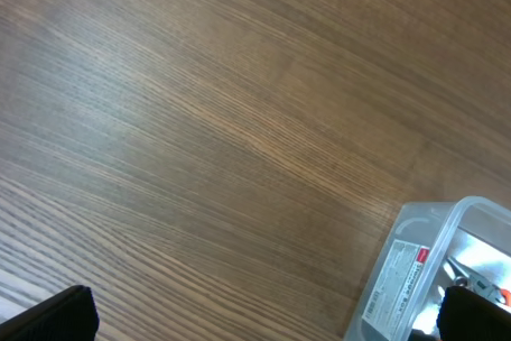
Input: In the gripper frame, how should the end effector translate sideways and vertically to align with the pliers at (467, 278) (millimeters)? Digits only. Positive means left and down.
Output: (-212, 198)
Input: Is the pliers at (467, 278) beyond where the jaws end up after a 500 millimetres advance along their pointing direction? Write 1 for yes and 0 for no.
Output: 0
